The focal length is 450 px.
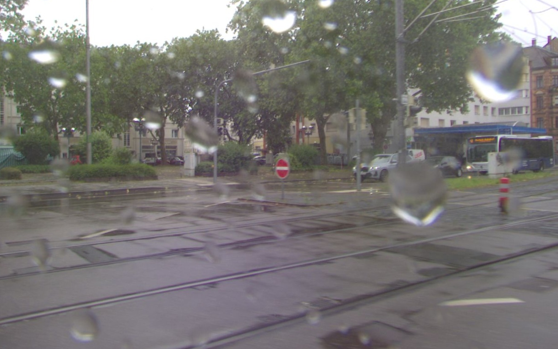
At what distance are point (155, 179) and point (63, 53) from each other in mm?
31513

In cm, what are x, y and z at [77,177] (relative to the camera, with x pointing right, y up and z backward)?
(-1186, -23, -2521)

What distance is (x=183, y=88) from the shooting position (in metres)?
65.5

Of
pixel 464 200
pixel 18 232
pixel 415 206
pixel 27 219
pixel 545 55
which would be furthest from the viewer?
pixel 545 55

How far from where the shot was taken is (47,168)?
122 feet

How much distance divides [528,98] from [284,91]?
56.3 m

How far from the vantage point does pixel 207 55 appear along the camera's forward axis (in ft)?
186

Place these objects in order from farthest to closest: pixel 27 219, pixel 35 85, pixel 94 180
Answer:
pixel 35 85, pixel 94 180, pixel 27 219

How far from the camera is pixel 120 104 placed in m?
57.2

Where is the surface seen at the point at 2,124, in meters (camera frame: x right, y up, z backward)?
(-43.79, 7.57, -66.17)

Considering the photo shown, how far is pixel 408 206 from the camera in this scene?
13325 mm

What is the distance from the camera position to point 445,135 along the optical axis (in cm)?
7084

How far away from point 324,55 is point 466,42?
1201 cm

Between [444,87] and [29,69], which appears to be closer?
[444,87]

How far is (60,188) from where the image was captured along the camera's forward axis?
20746 millimetres

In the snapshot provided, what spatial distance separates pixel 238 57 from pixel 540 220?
163 ft

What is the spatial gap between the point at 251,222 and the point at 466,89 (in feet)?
123

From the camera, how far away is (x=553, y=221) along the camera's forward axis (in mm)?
10627

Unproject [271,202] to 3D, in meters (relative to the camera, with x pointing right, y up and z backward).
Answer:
(-0.27, -0.82, -13.81)

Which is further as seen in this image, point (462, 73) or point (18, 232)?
point (462, 73)

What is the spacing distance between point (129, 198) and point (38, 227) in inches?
699

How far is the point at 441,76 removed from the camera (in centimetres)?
4328
